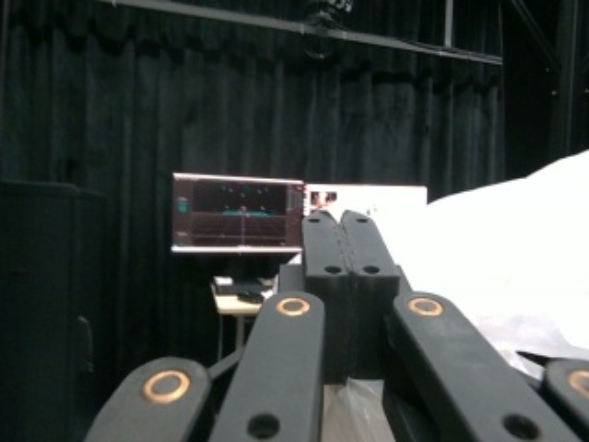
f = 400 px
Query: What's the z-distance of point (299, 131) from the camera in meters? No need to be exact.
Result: ~2.1 meters
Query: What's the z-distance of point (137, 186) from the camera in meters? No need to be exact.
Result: ~1.9 meters
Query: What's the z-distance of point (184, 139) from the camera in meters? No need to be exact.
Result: ~2.0 meters
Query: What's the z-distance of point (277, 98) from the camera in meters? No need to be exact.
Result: ~2.1 meters
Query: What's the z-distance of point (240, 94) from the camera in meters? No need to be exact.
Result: ~2.0 meters
